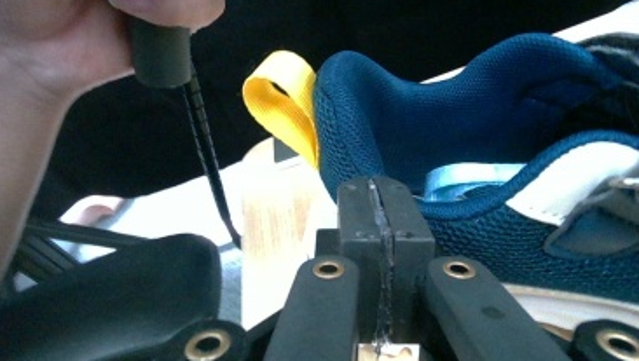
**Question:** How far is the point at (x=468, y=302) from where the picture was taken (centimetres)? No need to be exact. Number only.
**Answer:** 6

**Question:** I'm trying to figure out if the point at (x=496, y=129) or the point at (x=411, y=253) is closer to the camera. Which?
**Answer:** point at (x=411, y=253)

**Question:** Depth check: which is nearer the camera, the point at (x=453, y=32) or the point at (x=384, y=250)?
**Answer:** point at (x=384, y=250)

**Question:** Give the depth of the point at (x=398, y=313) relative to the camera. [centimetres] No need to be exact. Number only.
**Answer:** 8

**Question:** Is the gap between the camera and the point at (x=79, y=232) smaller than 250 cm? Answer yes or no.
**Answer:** yes

